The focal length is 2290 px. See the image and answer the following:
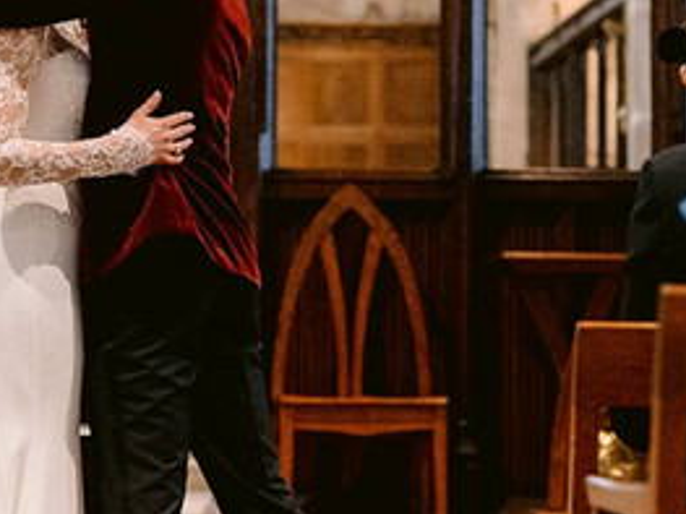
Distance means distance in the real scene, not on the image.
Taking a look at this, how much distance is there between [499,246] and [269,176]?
0.74 metres

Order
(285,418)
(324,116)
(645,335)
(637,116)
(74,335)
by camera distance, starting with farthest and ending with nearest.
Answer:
(324,116) > (637,116) > (285,418) > (74,335) > (645,335)

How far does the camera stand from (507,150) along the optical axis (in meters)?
11.9

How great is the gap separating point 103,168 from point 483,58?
11.3 ft

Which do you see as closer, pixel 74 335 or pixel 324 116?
pixel 74 335

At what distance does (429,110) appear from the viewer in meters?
11.3

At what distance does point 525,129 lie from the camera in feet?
39.2

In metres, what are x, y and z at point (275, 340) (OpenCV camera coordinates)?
(-0.20, 0.25, 6.78)

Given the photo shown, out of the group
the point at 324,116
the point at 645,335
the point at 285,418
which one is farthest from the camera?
the point at 324,116

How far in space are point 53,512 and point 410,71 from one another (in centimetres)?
764

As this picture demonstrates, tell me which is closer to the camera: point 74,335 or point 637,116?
point 74,335

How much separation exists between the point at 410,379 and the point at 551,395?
1.39 feet

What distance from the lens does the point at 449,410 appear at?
6.94 m

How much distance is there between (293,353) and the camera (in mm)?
6968

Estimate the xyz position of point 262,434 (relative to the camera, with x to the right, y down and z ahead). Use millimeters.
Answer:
(-141, 308, 3983)

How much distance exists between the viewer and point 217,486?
3.96 m

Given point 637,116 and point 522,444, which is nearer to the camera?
point 522,444

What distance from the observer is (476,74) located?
23.1ft

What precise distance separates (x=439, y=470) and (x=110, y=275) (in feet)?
9.48

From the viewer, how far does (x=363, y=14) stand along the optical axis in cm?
1291

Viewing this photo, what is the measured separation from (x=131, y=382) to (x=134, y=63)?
1.77ft

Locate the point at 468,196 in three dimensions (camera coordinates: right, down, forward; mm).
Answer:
(374, -181, 6954)

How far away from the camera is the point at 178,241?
3.84 meters
